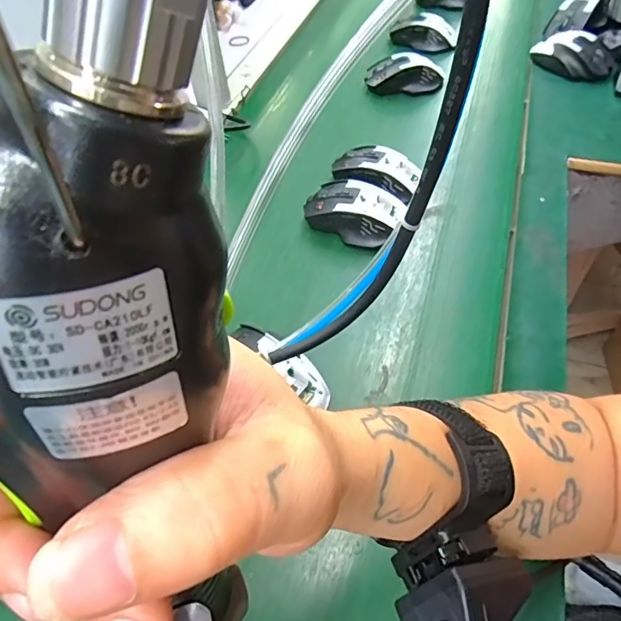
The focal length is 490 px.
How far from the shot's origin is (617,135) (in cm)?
62.2

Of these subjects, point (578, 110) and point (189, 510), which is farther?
point (578, 110)

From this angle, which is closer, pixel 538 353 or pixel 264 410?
pixel 264 410

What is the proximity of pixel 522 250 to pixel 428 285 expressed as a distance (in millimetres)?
105

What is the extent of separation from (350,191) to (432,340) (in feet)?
0.61

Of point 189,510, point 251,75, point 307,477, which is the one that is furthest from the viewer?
point 251,75

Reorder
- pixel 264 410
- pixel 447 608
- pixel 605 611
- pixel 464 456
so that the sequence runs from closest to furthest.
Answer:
pixel 264 410 → pixel 447 608 → pixel 464 456 → pixel 605 611

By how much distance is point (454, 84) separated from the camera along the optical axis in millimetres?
185

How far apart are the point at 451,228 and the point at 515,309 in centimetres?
13.5

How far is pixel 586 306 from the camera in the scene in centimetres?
144.9

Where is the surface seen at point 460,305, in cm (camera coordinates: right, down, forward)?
(14.7, -0.5, 48.4)

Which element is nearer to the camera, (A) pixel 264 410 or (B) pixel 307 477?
(B) pixel 307 477

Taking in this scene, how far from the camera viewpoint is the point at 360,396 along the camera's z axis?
1.390ft

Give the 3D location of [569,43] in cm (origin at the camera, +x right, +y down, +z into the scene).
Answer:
(37.2, -38.4, 70.7)

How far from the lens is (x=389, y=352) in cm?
44.7

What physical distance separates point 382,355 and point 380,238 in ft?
0.46

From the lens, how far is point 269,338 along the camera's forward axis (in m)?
0.42

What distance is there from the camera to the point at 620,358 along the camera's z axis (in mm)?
1184

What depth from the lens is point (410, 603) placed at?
0.645 ft

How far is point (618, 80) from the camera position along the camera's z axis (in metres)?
0.68

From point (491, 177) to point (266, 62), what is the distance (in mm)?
406

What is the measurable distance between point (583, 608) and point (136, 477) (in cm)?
46.7

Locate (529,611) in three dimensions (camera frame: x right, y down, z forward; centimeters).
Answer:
(13.8, 19.0, 31.0)
